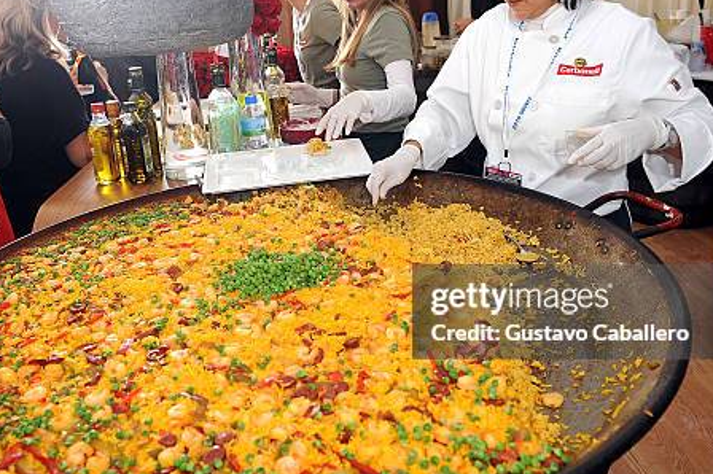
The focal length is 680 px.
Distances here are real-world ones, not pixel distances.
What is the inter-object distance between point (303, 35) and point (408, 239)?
2.44 m

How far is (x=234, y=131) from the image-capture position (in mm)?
2555

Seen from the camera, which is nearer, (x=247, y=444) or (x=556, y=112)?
(x=247, y=444)

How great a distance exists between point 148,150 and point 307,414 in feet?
5.43

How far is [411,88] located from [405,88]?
61mm

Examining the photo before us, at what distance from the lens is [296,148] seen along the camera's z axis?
2.29m

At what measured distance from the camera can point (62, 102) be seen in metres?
2.82

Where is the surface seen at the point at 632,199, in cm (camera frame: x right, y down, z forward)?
(61, -8, 155)

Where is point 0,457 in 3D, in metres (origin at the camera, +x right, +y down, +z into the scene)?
(-0.55, 0.34, 1.06)

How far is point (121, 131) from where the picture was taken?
2.40 metres

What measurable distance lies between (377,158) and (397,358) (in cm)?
191

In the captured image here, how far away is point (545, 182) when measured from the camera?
2.07 m

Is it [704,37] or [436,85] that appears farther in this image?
[704,37]

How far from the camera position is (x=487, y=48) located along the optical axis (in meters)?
2.17

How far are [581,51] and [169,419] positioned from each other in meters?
1.52

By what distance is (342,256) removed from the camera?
1710 mm

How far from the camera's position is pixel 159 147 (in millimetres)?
2702

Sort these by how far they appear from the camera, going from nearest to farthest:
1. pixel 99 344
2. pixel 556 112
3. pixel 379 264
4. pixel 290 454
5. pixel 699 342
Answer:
pixel 290 454, pixel 99 344, pixel 379 264, pixel 556 112, pixel 699 342

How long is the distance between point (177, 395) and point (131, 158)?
146cm

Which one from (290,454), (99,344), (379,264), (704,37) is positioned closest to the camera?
(290,454)

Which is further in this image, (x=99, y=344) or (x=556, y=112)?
(x=556, y=112)

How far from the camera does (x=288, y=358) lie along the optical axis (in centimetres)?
130

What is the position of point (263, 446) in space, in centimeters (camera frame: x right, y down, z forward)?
(-15, 33, 108)
